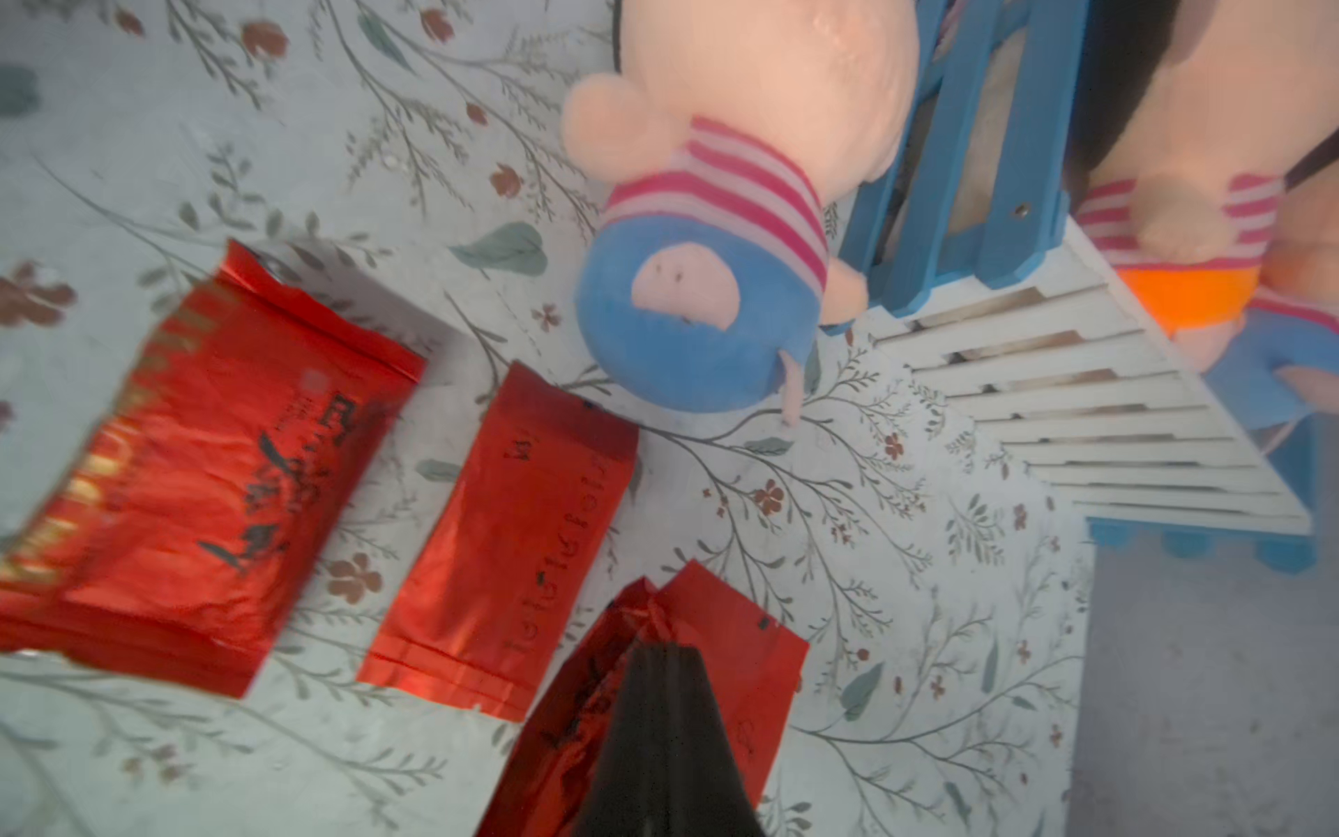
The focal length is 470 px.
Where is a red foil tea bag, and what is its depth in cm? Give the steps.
Position in the image: (476, 620)
Opposite edges: (439, 522), (579, 589)
Size in pixels = √((579 - 439)² + (589 - 522)²) = 155 px
Actual size ≈ 5.2 cm
Depth = focal length · actual size / size in pixels = 470 · 5.2 / 155 = 15.8 cm
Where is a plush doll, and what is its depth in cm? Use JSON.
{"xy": [750, 114], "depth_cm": 13.9}
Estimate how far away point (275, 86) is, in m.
0.147
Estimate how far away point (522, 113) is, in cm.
18.2
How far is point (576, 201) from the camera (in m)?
0.189
